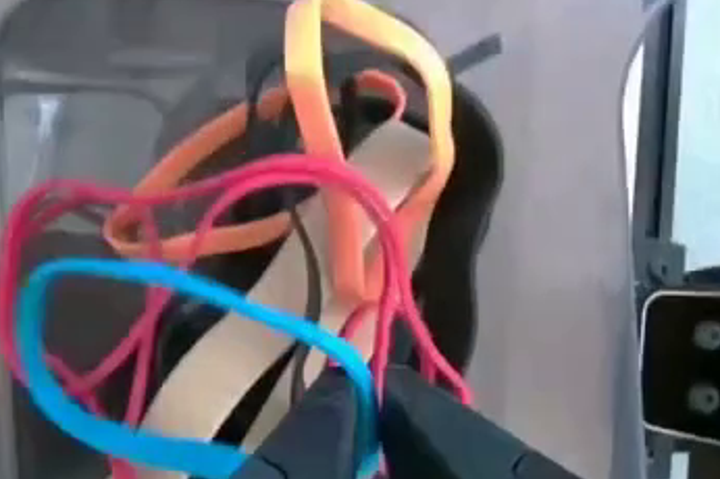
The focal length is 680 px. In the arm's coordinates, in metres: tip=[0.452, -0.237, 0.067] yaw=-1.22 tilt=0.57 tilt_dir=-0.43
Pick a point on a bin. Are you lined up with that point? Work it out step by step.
Bin: pixel (61, 3)
Going straight down, the gripper lands at: (298, 372)
Error right in the picture ≈ -0.042 m
Error up in the picture ≈ 0.083 m
Picture right, in the arm's axes = (cos(yaw), sin(yaw)) = (cos(-1.22), sin(-1.22)) = (0.344, -0.939)
Picture up, in the arm's axes = (-sin(yaw), cos(yaw)) = (0.939, 0.344)
Move = error right * picture right + error up * picture up = -0.042 * (0.344, -0.939) + 0.083 * (0.939, 0.344) = (0.063, 0.068) m
Target = tip + move = (0.452, -0.237) + (0.063, 0.068) = (0.515, -0.169) m
Length of the move = sqrt(0.063^2 + 0.068^2) = 0.093 m
Lined up (within 0.02 m)? 0.093 >= 0.02, so no
